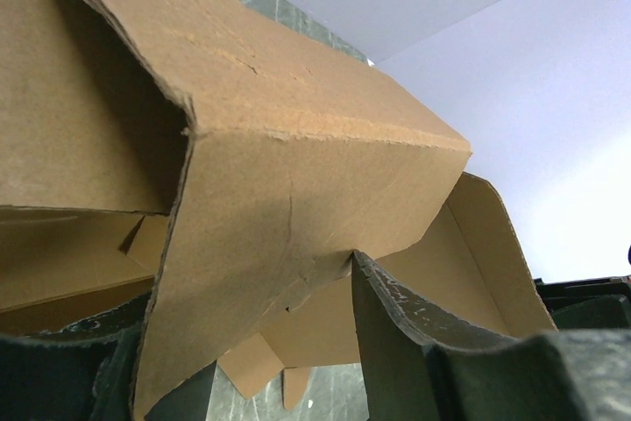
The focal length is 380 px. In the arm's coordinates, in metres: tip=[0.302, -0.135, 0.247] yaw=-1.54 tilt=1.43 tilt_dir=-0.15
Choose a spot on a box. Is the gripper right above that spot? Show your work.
Box: at (204, 100)
Where the gripper would land: (290, 257)
Error right in the image ≈ -0.080 m
Error up in the image ≈ -0.007 m, ignoring height (the point only appears above the landing spot because of the viewpoint)
Image right, in the arm's axes = (cos(yaw), sin(yaw)) = (cos(-1.54), sin(-1.54)) = (0.031, -1.000)
Image up, in the arm's axes = (-sin(yaw), cos(yaw)) = (1.000, 0.031)
Move = error right × image right + error up × image up = -0.080 × (0.031, -1.000) + (-0.007) × (1.000, 0.031) = (-0.009, 0.080) m
New position = tip + move = (0.302, -0.135) + (-0.009, 0.080) = (0.293, -0.055) m
Distance to move = √((-0.009)² + 0.080²) = 0.081 m
Lined up (within 0.02 m)? 0.081 ≥ 0.02, so no
